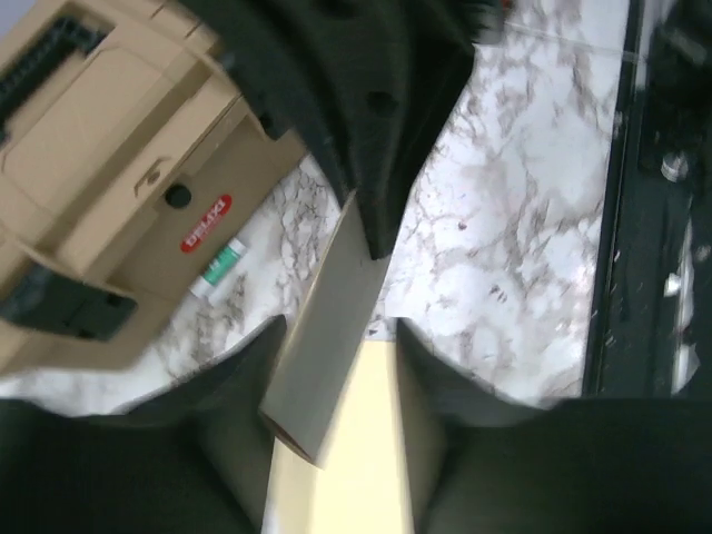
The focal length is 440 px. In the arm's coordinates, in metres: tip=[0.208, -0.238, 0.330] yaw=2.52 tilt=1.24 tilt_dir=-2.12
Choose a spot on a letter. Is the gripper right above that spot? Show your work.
Letter: at (317, 366)
Spot straight below the gripper: (340, 327)
Gap right in the image ≈ -0.003 m
Gap up in the image ≈ -0.015 m
Image right, in the arm's axes = (cos(yaw), sin(yaw)) = (cos(2.52), sin(2.52)) = (-0.813, 0.582)
Image up, in the arm's axes = (-sin(yaw), cos(yaw)) = (-0.582, -0.813)
Move = gap right × image right + gap up × image up = -0.003 × (-0.813, 0.582) + (-0.015) × (-0.582, -0.813) = (0.011, 0.010) m
New position = tip + move = (0.208, -0.238) + (0.011, 0.010) = (0.219, -0.228) m
Distance to move = √(0.011² + 0.010²) = 0.015 m
Lined up (within 0.02 m)? 0.015 < 0.02, so yes
